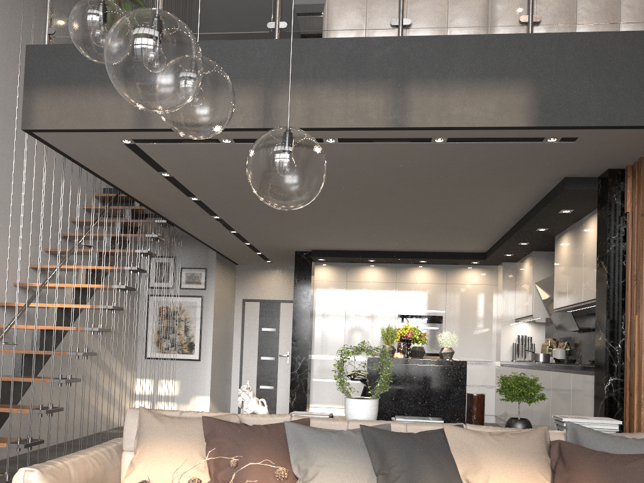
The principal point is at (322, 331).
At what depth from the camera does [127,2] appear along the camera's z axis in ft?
12.6

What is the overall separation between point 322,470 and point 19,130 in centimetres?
502

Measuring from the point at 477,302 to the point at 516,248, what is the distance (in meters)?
1.43

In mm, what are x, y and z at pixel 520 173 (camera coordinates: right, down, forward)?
(1567, -1242, 4347)

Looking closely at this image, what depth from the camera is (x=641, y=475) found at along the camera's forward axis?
2.41m

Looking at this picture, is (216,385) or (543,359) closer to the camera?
(543,359)

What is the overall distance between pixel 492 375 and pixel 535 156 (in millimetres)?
4575

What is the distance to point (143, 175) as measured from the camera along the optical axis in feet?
15.6

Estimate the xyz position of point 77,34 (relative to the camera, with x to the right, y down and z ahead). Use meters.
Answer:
(-0.73, -0.89, 1.65)

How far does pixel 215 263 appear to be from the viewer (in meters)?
8.38

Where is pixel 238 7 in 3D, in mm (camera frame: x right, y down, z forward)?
(-571, -2218, 3769)

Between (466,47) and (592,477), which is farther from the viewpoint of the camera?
(466,47)

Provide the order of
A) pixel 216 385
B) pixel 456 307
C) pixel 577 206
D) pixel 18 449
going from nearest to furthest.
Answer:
pixel 18 449 < pixel 577 206 < pixel 456 307 < pixel 216 385

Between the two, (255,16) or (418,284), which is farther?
(418,284)

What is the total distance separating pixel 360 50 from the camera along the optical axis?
3.59 metres

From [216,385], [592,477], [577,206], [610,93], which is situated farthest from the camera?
[216,385]

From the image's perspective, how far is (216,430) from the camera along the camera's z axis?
287 centimetres

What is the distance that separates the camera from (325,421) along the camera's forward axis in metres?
3.10

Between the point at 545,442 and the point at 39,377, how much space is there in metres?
3.92

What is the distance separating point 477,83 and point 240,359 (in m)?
6.76

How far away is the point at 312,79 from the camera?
361 cm

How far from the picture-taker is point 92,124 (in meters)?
3.76

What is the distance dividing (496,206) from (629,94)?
6.35 feet
